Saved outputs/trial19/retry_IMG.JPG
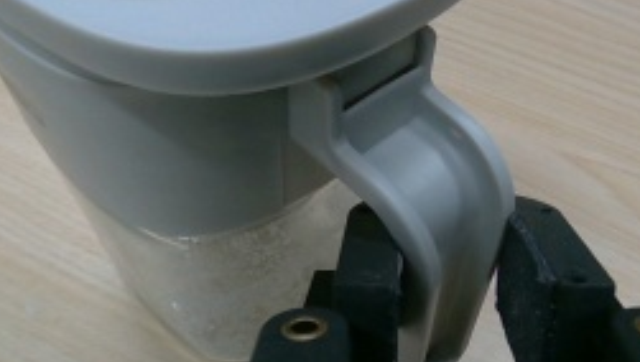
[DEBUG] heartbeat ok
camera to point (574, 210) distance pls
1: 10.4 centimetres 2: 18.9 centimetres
2: 18.9 centimetres
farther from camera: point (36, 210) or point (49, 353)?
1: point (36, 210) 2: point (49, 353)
1: point (36, 210)
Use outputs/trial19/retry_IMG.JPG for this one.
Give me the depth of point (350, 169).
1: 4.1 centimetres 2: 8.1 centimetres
2: 8.1 centimetres
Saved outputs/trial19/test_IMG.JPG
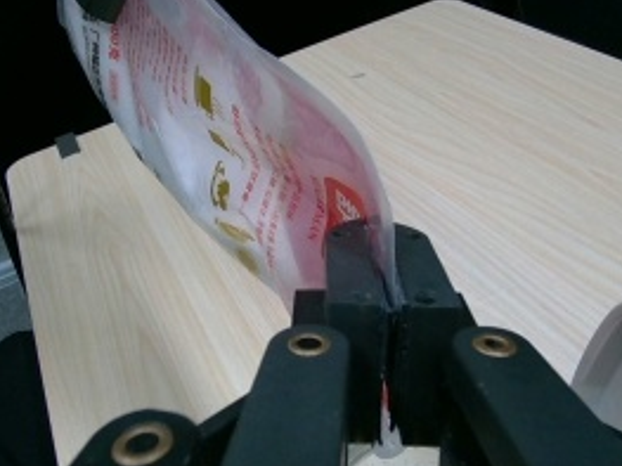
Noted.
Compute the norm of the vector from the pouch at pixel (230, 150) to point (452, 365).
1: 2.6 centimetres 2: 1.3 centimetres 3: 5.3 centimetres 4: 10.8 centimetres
4: 10.8 centimetres
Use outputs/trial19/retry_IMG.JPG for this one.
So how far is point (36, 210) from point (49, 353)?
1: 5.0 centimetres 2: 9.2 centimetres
1: 5.0 centimetres
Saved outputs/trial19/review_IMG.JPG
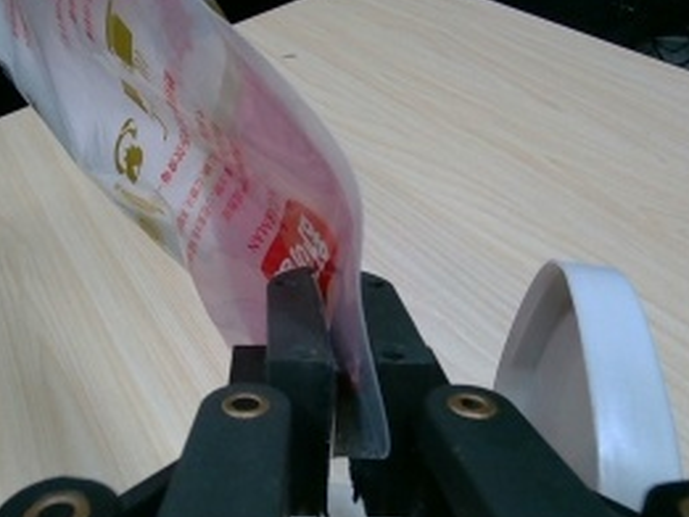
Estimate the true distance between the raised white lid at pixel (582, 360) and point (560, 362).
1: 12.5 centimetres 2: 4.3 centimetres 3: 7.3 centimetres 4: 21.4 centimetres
2: 4.3 centimetres
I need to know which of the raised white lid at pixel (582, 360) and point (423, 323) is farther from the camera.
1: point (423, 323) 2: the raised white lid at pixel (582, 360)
1: point (423, 323)
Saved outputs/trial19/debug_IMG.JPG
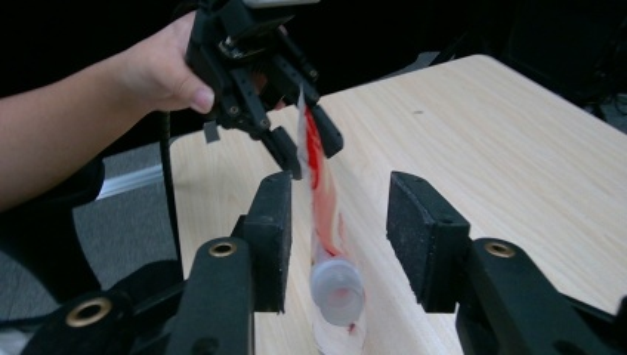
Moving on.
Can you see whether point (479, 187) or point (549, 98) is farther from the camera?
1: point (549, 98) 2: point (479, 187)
1: point (549, 98)
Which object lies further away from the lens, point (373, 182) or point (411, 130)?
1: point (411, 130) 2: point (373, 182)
1: point (411, 130)
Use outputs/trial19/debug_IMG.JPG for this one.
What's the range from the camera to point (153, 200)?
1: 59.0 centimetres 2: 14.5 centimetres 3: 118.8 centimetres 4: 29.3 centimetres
3: 118.8 centimetres
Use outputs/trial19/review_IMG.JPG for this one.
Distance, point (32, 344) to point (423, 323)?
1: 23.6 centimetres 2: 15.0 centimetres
1: 23.6 centimetres
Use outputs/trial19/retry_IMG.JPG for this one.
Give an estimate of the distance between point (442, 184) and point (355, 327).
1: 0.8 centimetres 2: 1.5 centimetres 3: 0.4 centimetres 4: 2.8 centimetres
4: 2.8 centimetres
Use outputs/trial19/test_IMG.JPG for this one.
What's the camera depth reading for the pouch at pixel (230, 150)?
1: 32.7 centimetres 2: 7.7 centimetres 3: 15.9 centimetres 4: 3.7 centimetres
3: 15.9 centimetres
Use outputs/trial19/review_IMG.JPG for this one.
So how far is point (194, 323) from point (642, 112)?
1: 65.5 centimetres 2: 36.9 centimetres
2: 36.9 centimetres
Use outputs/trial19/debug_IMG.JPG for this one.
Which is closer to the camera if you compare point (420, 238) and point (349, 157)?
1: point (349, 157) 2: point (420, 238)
2: point (420, 238)
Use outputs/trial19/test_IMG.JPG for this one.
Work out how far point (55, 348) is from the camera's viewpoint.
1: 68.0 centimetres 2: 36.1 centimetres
2: 36.1 centimetres
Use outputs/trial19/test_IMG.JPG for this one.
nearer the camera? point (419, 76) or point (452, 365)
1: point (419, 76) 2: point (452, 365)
2: point (452, 365)
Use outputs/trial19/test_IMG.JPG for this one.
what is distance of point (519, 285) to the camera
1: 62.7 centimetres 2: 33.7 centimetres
2: 33.7 centimetres
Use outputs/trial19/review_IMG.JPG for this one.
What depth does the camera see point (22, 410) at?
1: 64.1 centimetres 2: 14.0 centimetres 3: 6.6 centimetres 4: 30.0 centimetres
4: 30.0 centimetres
